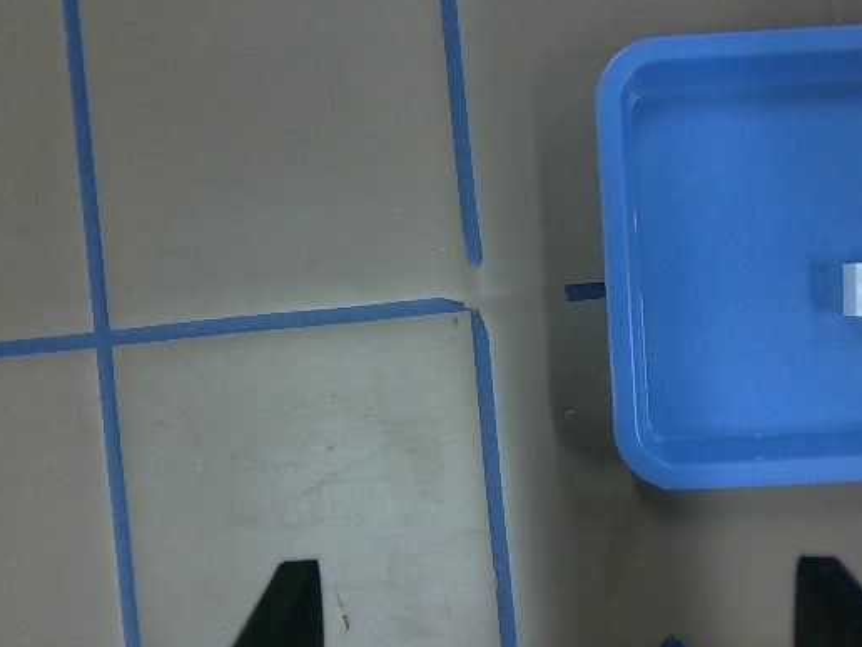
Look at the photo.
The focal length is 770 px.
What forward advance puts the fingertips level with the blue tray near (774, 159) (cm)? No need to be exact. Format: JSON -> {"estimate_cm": 34}
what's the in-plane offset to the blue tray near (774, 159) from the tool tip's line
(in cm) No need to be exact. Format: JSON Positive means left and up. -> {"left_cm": -15, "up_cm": 10}
